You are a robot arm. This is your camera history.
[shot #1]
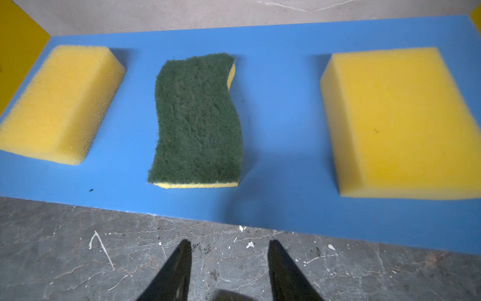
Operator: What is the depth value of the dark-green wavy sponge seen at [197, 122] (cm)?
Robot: 13.2
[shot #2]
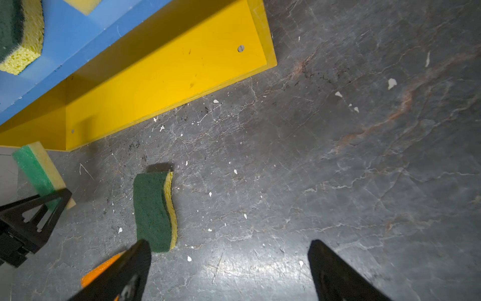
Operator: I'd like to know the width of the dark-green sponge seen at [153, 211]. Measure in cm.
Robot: 6.8
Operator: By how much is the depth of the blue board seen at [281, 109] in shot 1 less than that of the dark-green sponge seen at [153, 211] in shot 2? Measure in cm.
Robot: 10.5
